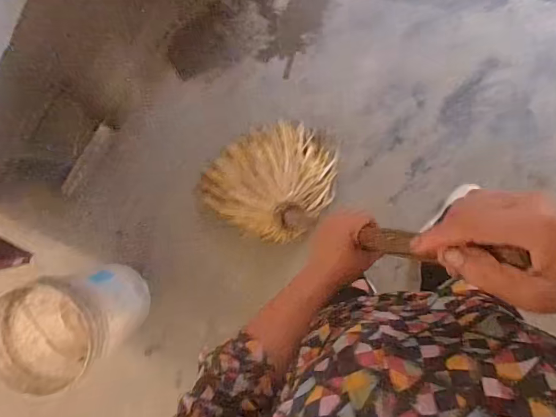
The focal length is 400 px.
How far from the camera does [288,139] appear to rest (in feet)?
4.194

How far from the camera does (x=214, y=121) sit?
1393 mm

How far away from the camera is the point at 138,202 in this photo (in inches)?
56.97

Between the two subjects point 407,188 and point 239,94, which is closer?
point 407,188

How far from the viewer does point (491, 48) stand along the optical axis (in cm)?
120.3

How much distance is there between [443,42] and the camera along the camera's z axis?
1.266 m

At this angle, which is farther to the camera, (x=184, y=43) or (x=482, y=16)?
(x=184, y=43)

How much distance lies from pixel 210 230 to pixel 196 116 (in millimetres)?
403

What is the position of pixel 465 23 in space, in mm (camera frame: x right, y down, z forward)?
(591, -585, 1225)

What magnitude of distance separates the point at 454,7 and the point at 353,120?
1.550 feet

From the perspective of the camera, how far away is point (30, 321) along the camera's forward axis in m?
1.224

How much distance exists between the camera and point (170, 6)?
132.2cm

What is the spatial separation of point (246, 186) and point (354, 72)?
19.91 inches

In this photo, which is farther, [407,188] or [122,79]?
[122,79]

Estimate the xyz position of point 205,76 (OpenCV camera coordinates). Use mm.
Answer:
(-242, -445, 1374)

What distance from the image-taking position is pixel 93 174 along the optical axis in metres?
1.398

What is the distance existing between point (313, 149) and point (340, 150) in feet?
0.291

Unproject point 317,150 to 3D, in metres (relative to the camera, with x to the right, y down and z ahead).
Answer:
(0.127, -0.184, 1.262)

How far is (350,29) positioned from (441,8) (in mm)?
295

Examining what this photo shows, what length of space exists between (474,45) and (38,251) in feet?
5.142

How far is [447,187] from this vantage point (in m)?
1.199
